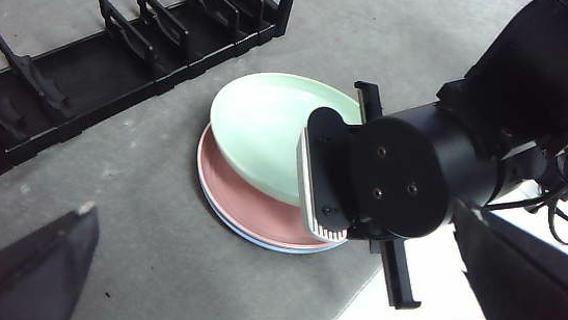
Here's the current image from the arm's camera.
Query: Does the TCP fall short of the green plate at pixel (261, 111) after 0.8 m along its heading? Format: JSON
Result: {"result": false}
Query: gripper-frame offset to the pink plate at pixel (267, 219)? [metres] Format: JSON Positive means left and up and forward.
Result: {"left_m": 0.011, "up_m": -0.213, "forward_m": 0.306}
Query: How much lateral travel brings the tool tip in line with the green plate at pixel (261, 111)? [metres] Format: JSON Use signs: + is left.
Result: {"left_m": 0.020}
